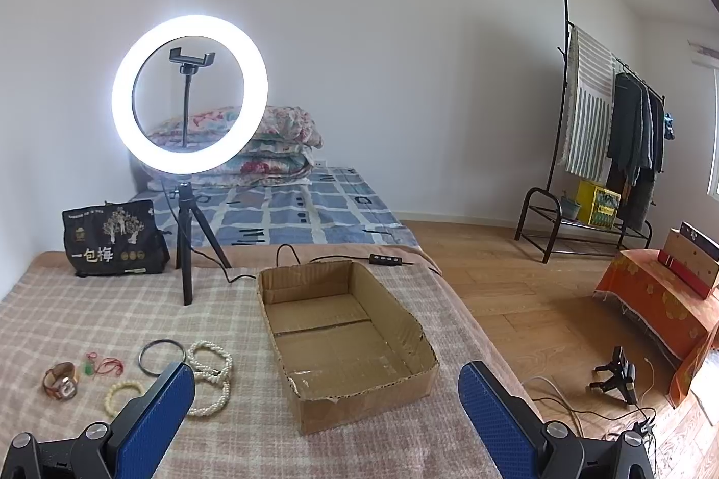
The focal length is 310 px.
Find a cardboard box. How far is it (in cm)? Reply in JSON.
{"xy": [354, 356], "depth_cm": 40.6}
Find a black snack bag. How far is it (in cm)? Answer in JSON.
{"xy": [119, 238], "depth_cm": 52.3}
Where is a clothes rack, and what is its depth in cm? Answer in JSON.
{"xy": [552, 215], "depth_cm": 153.3}
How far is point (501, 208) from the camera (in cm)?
189.2
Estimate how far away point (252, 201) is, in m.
1.042
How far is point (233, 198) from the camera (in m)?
1.061
